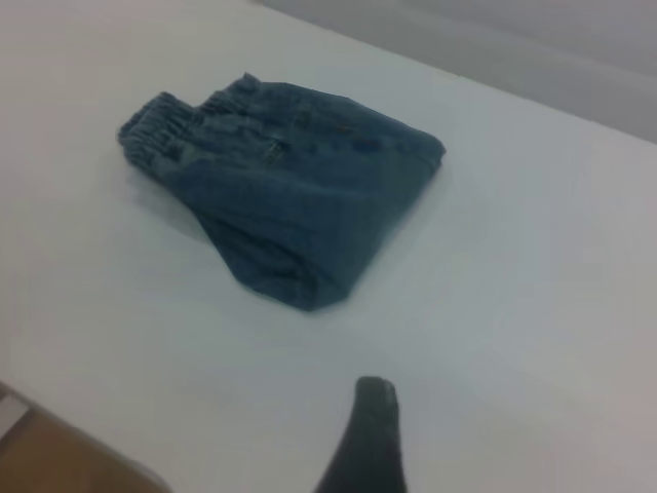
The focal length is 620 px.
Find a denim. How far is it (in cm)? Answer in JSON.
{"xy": [295, 177], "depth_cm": 57.8}
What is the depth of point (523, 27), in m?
0.779
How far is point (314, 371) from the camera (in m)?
0.501
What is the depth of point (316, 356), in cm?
51.0
